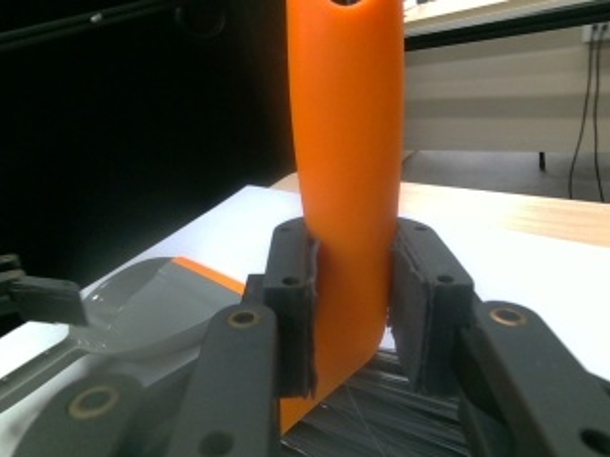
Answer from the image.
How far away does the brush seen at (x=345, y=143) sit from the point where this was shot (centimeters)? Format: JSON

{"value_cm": 8.3}

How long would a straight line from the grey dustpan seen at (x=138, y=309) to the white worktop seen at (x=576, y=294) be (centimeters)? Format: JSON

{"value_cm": 40.6}

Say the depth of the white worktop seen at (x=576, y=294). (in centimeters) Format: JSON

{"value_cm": 29.6}

